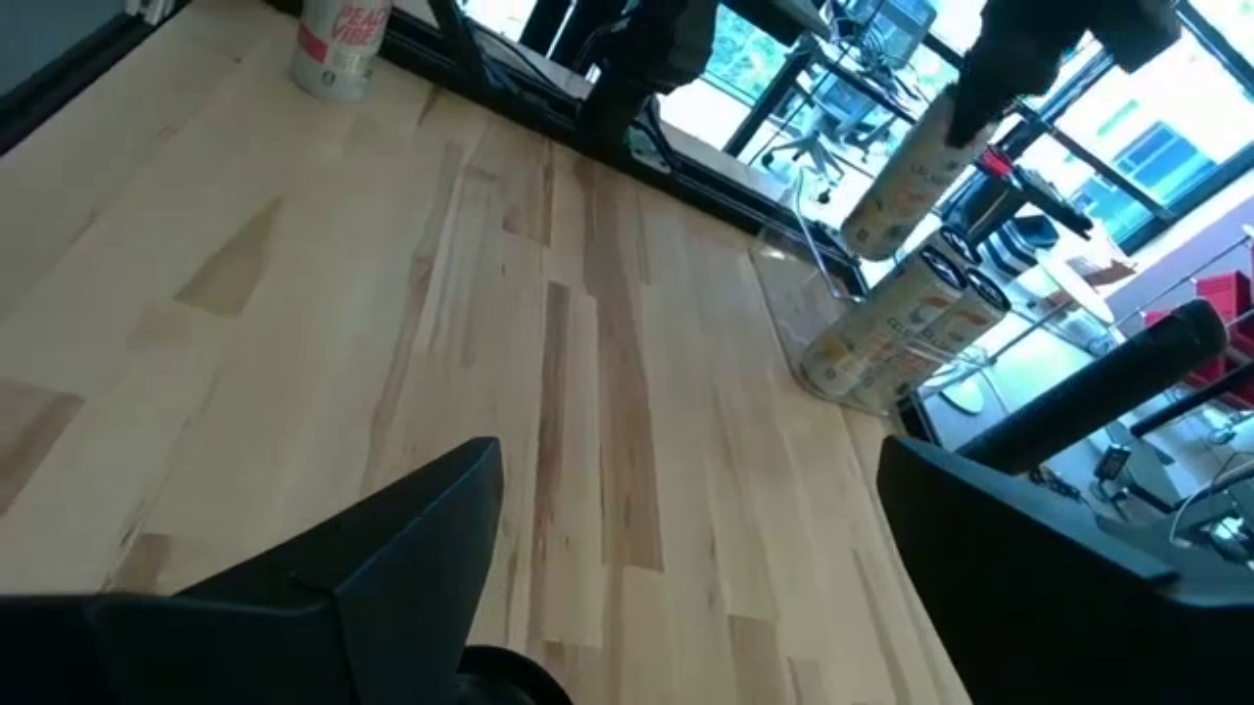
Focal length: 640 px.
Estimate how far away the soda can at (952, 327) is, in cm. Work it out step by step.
Real size ≈ 16.0 cm
Edges: (877, 406), (995, 283)
Size in the image = √((995 − 877)² + (406 − 283)²) = 170 px
Distance = focal length × real size / size in the image = 640 × 16.0 / 170 = 60.2 cm
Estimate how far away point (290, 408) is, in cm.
33.4
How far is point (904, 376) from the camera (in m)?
0.618
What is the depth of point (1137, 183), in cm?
394.9
